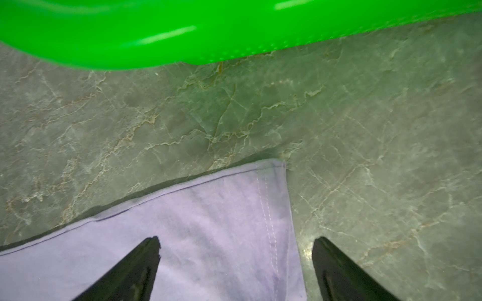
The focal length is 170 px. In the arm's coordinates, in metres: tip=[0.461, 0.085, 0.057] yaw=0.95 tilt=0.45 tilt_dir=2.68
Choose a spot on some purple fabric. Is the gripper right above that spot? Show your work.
Purple fabric: at (220, 221)
Going straight down, the gripper lands at: (241, 215)
Gap right in the image ≈ -0.017 m
Gap up in the image ≈ -0.005 m
Image right, in the arm's axes = (cos(yaw), sin(yaw)) = (cos(0.95), sin(0.95)) = (0.582, 0.813)
Image up, in the arm's axes = (-sin(yaw), cos(yaw)) = (-0.813, 0.582)
Move = gap right · image right + gap up · image up = -0.017 · (0.582, 0.813) + (-0.005) · (-0.813, 0.582) = (-0.006, -0.017) m
Target = tip + move = (0.461, 0.085) + (-0.006, -0.017) = (0.455, 0.068) m
Length of the move = √((-0.006)² + (-0.017)²) = 0.018 m
Lined up (within 0.02 m)? 0.018 < 0.02, so yes
